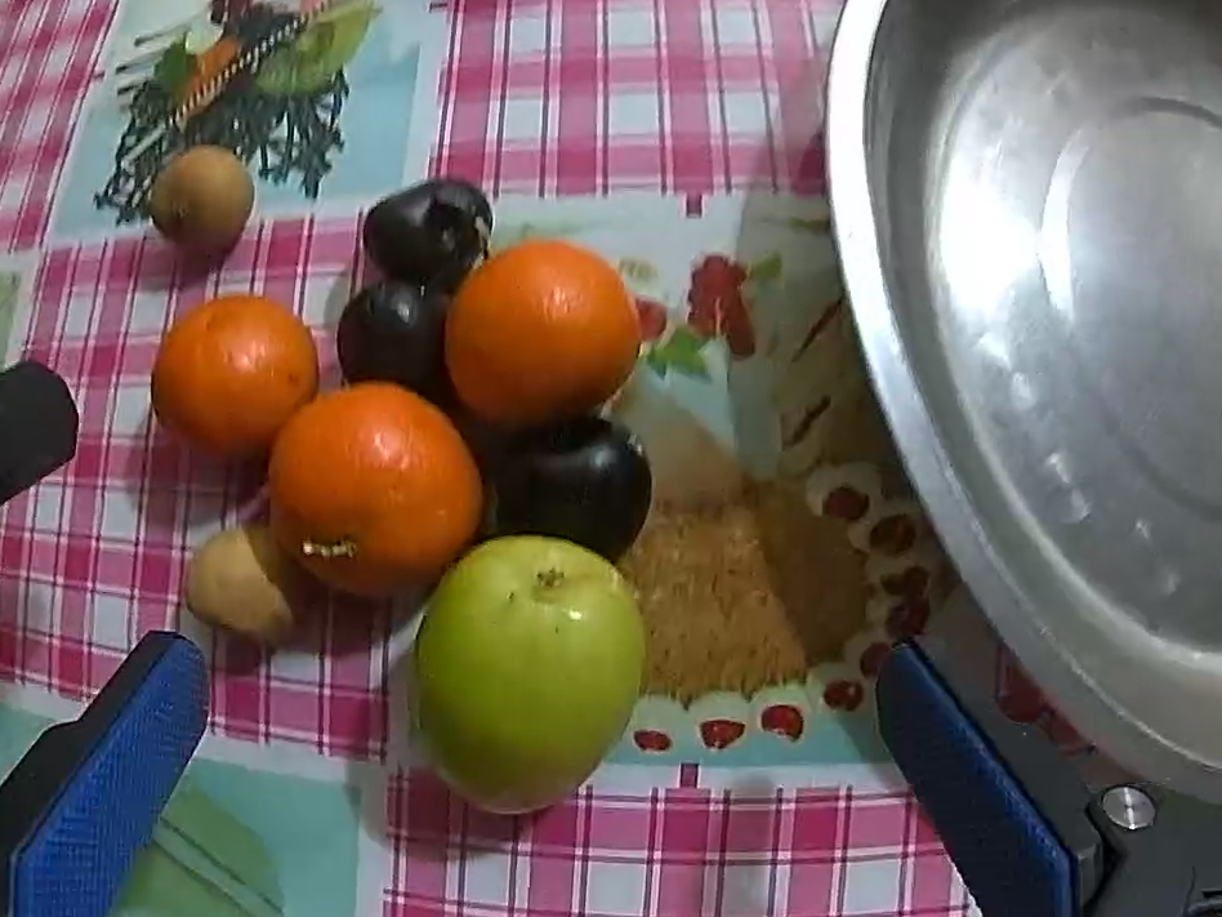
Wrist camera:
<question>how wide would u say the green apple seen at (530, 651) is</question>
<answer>3.6 cm, roughly.</answer>
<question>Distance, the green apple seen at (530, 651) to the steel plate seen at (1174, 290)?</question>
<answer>It comes to 17.1 cm.</answer>
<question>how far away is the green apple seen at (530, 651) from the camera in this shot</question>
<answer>11.4 cm or so.</answer>
